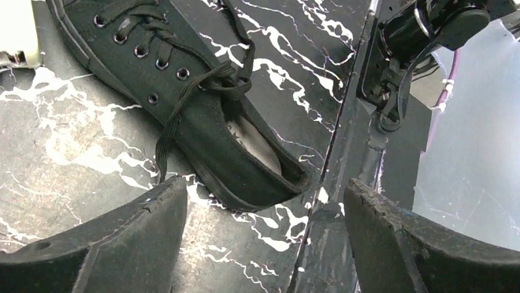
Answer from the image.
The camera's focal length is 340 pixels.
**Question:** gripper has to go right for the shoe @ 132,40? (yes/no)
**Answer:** No

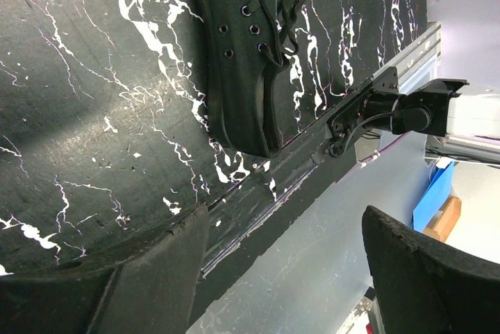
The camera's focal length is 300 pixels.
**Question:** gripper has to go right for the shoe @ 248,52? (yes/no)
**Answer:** No

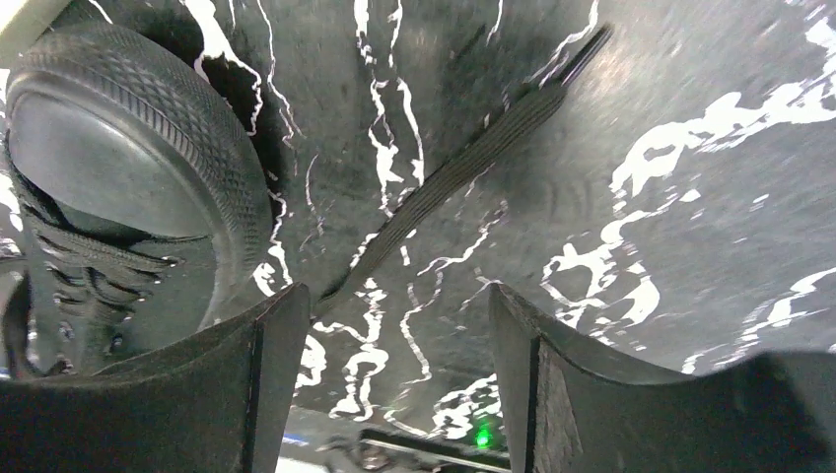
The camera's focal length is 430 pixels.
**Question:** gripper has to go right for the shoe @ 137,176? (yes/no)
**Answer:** No

